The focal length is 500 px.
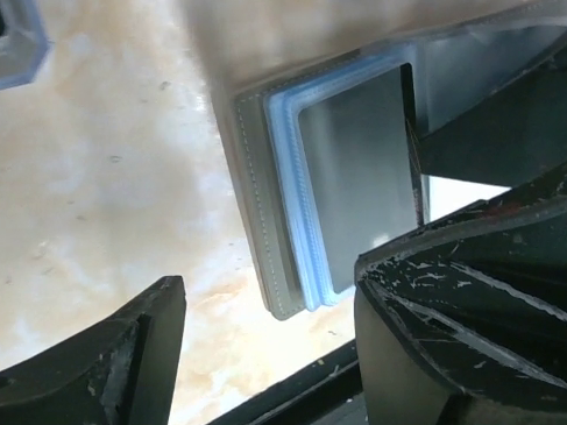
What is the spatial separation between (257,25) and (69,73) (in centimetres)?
6.4

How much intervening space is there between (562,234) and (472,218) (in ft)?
0.070

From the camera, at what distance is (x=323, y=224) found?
0.673ft

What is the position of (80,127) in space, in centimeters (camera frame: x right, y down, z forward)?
(-6.3, -2.6, 15.5)

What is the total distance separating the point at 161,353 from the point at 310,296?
10.7 centimetres

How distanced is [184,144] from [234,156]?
0.020 metres

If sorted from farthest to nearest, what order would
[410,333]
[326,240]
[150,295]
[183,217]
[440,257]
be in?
[326,240] → [183,217] → [440,257] → [150,295] → [410,333]

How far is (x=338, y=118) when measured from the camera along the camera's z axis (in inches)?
7.49

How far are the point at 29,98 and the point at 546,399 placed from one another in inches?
5.76

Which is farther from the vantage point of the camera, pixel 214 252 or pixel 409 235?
pixel 214 252

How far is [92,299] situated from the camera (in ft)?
0.584

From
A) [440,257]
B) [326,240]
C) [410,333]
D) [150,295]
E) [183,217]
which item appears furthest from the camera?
[326,240]

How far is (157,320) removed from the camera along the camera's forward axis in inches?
4.41

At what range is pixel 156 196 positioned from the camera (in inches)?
6.93

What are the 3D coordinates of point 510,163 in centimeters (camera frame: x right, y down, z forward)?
(9.0, -1.9, 20.3)

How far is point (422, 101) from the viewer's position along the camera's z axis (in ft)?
0.682

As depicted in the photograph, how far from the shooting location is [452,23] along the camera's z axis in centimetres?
21.5

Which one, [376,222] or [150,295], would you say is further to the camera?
[376,222]

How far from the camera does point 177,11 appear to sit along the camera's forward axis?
158mm

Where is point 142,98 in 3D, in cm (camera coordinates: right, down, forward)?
(-4.6, -3.7, 16.2)

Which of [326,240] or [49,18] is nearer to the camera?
[49,18]

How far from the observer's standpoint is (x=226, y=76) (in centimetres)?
17.3
